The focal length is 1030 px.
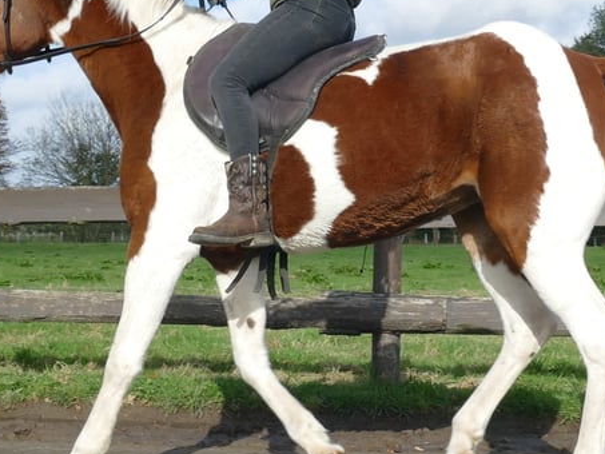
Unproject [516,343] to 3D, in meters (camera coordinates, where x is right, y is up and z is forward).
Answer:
(1.10, -0.60, 5.33)

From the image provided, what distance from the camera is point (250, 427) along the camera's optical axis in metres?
6.32

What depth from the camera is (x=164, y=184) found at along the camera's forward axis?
5019 mm

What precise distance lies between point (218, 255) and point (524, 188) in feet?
5.26

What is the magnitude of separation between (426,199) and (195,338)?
223 inches

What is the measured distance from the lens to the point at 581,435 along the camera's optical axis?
473cm

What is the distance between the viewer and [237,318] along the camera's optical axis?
5.37 meters

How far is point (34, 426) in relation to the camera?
627cm

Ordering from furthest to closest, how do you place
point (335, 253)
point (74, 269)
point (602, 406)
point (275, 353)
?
point (335, 253) → point (74, 269) → point (275, 353) → point (602, 406)

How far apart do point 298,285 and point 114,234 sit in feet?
92.1

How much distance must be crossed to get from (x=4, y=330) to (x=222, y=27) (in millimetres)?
6481

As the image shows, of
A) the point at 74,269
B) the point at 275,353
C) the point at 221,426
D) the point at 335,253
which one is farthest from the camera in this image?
the point at 335,253

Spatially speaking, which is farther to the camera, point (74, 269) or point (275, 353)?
point (74, 269)

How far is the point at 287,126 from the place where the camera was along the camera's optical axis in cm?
500

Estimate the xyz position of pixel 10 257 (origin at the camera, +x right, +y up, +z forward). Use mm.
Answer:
(-7306, -749, 26013)

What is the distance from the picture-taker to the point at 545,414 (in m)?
6.43

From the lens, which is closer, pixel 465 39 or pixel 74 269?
pixel 465 39

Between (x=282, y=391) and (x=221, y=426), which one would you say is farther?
(x=221, y=426)

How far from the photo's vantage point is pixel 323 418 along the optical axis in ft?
21.5

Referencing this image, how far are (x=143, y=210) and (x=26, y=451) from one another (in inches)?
62.4

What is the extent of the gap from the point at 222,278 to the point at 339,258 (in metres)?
18.5

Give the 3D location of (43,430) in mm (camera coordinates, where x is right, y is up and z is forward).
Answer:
(-1534, -1206, 6175)

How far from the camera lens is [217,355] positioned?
8.94 metres
